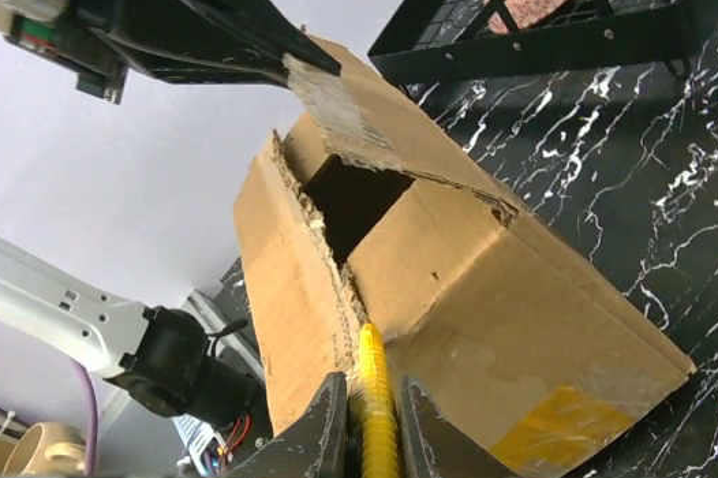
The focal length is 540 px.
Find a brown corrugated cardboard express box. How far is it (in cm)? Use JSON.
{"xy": [462, 302], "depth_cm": 20.7}
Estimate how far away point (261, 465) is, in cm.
8.6
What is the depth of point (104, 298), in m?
0.456
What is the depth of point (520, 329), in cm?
22.5
